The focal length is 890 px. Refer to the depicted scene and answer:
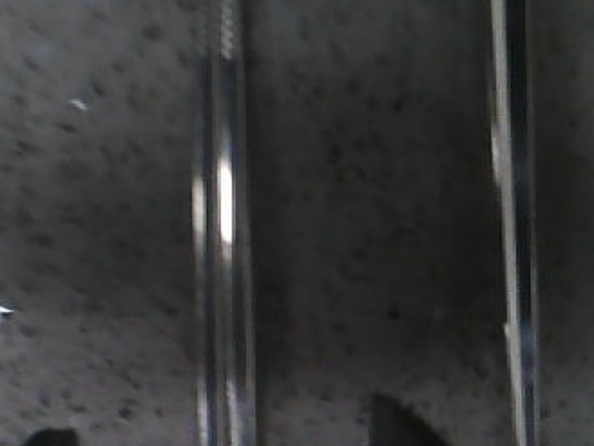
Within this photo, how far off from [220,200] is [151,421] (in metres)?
0.04

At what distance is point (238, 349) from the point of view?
6.68 inches

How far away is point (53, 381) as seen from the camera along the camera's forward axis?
6.52 inches

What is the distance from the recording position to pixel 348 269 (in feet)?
0.56

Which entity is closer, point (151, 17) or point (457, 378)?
point (151, 17)

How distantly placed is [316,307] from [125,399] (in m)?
0.04

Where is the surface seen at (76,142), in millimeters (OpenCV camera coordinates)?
(-40, -15, 158)

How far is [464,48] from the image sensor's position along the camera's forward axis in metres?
0.17

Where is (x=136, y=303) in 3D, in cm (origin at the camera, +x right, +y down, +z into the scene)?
(-3.0, 1.5, 16.6)

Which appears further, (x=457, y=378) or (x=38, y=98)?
(x=457, y=378)

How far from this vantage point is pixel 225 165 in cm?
16.3

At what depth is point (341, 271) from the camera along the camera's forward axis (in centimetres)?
17.2

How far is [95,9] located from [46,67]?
1.3cm

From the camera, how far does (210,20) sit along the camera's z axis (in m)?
0.16

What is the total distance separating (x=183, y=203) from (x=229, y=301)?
2.1cm

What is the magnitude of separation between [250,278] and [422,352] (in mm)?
38

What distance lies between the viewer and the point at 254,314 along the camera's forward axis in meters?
0.17

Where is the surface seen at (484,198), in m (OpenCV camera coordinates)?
(0.035, -0.005, 0.174)

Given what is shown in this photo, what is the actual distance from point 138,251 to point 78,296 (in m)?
0.01

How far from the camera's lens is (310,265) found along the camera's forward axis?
17.0 cm
